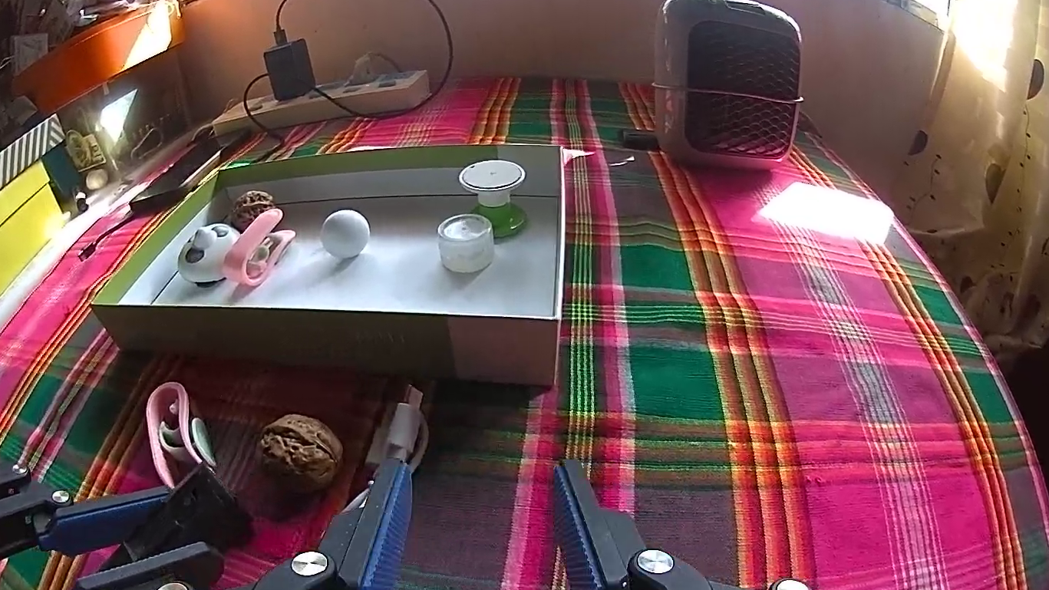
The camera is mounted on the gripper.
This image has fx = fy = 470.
Moving the plaid cloth at (x=793, y=402) over to the small candle jar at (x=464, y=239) requires a horizontal shift in the frame to the left.
Considering only the image's vertical axis, the way the small candle jar lies from the plaid cloth at (x=793, y=402) is up.
